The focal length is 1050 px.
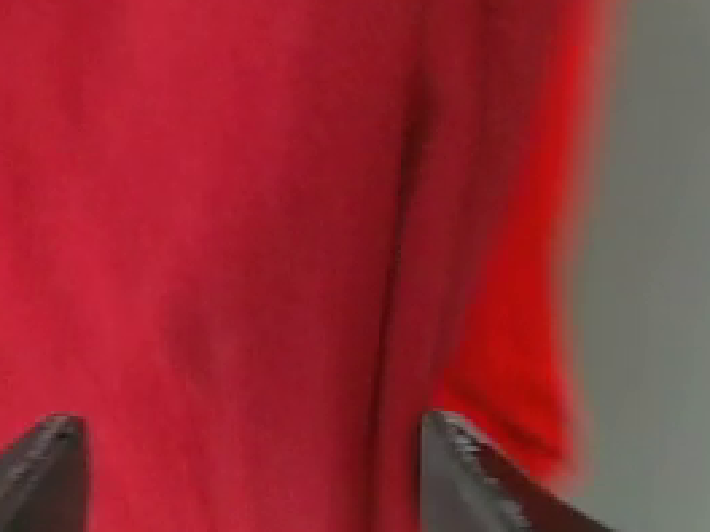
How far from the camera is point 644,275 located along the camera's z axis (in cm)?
20.7

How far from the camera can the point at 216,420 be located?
0.634ft

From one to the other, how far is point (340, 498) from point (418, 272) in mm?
41

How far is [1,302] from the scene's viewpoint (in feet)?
0.74

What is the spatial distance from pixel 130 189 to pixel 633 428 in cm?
10.9

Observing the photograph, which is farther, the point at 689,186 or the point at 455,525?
the point at 689,186

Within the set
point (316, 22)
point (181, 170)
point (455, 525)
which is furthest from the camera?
point (181, 170)

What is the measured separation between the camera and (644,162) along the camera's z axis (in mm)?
205

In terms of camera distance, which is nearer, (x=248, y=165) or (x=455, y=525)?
(x=455, y=525)

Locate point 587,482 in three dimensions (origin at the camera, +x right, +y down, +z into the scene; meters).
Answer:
(0.046, 0.044, 0.216)

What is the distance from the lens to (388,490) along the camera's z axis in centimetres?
18.0

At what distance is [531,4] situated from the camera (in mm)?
171

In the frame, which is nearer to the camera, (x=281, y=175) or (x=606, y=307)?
(x=281, y=175)

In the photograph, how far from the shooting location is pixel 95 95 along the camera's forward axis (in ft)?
0.67

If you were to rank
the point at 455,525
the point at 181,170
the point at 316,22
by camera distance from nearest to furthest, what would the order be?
the point at 455,525
the point at 316,22
the point at 181,170

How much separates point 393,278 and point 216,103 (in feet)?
0.15

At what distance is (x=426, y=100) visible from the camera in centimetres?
17.2

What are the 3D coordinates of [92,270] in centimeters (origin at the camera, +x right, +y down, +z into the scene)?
(-5.4, 0.1, 21.0)

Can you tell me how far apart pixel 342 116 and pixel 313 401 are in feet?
0.16

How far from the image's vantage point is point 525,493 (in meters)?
0.11

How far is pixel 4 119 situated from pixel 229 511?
94 mm

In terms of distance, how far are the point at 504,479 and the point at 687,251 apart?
0.332 feet

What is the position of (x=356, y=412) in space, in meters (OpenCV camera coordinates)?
(0.000, 0.025, 0.180)
